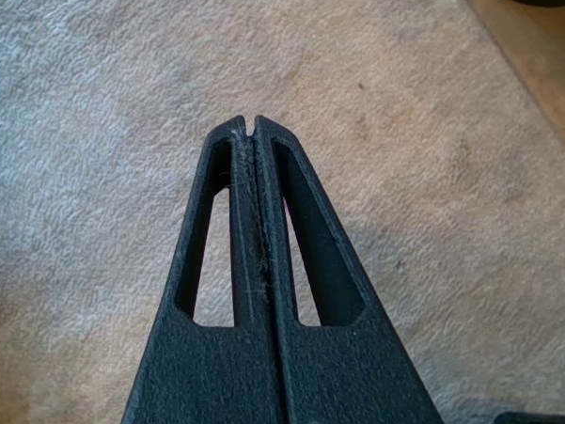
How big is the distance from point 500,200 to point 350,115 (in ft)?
0.608

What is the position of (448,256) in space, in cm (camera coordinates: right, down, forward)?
(17.3, 4.6, 68.5)

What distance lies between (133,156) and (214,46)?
0.145 meters

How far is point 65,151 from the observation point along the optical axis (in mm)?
618

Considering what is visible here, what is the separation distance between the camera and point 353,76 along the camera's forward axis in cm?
66.2

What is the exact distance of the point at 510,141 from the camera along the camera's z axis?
691mm

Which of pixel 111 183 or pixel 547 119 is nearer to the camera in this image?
pixel 111 183

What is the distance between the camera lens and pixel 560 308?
70.7cm

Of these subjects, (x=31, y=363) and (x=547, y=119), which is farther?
(x=547, y=119)

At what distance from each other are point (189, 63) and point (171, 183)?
5.07 inches

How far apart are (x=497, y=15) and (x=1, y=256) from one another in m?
0.590

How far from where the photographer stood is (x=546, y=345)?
2.315 ft

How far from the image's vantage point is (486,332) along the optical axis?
69.5cm

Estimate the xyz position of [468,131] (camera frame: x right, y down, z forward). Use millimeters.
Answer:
(196, -87, 684)

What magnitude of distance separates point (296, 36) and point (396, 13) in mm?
110

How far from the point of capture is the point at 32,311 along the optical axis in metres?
0.621

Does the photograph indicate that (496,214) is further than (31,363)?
Yes

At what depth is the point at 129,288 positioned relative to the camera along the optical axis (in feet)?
2.084

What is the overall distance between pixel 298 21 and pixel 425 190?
0.225 metres

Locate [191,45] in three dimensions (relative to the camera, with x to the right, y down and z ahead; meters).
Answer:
(-0.097, -0.176, 0.634)

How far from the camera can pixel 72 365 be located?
63.0cm
